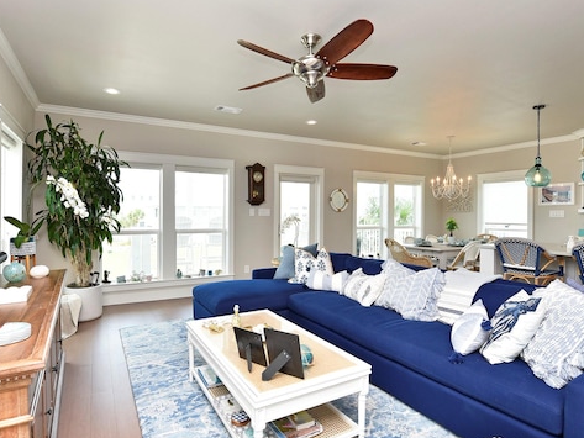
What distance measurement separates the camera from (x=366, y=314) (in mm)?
2883

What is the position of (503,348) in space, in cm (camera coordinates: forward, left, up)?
(196, -113, -70)

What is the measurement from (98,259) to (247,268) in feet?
7.21

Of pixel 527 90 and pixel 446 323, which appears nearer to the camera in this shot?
pixel 446 323

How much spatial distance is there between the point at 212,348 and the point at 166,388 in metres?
0.72

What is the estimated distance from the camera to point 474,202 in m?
7.61

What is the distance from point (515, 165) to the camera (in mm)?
6927

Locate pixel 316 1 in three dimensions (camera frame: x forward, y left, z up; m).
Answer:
(2.33, -0.15, 1.36)

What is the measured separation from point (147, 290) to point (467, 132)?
5.52 metres

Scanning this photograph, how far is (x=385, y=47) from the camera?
2978mm

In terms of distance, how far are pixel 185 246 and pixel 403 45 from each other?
12.9 feet

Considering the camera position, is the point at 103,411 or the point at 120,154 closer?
the point at 103,411

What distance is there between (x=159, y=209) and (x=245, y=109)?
6.20 feet

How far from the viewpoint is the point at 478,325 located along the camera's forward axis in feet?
6.90

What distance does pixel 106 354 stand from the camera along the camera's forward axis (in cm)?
318

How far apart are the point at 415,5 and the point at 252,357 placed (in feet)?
7.85

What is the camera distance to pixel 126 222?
498 cm

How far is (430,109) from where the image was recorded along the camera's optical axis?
4708mm

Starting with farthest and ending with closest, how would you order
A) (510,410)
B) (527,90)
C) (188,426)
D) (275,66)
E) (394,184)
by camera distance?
(394,184) > (527,90) > (275,66) > (188,426) > (510,410)

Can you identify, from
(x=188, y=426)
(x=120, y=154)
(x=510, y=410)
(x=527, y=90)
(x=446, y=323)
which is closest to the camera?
(x=510, y=410)

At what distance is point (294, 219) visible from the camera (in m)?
5.42

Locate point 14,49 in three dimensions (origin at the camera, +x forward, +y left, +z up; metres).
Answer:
(2.91, 2.27, 1.38)

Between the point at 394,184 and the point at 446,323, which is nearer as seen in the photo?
the point at 446,323
